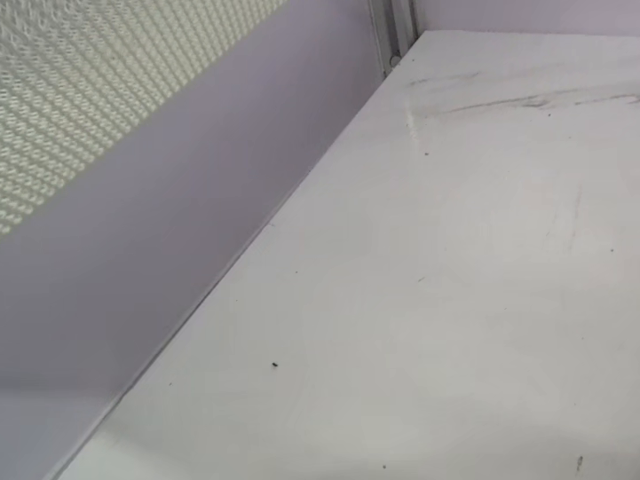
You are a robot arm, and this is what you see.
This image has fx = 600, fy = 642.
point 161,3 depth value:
162 mm
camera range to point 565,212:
295 mm
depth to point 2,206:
145 mm
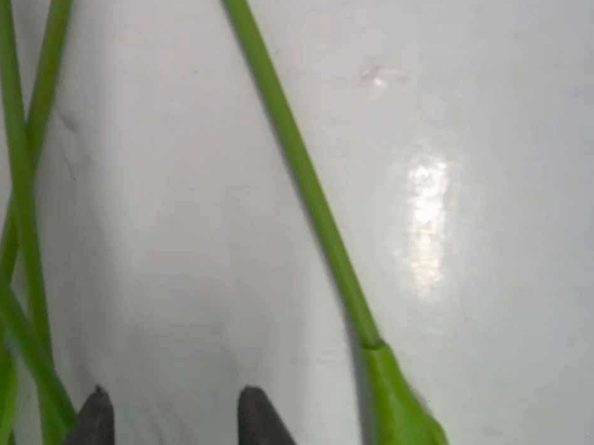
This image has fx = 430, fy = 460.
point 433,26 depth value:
106 mm
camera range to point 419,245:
113 mm
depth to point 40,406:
100 mm
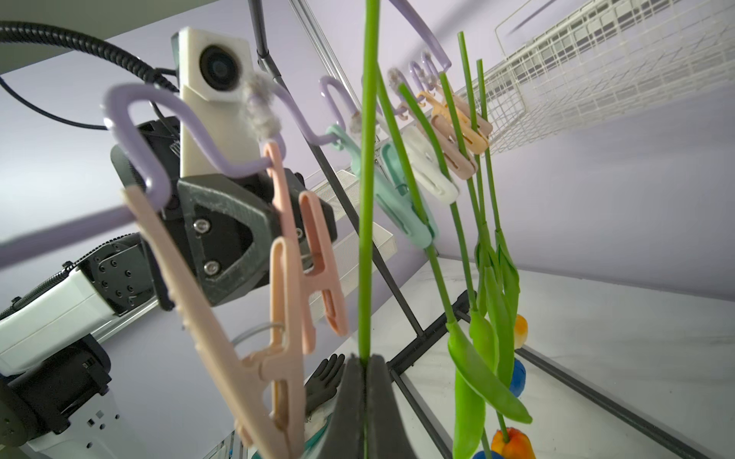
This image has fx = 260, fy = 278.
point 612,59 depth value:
316 mm
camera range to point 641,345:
349 mm
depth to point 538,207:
511 mm
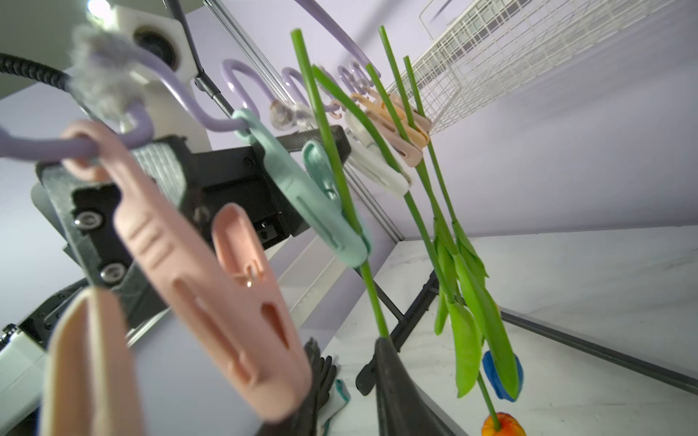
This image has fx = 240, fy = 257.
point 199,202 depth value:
71 mm
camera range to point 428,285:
567 mm
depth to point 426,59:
414 mm
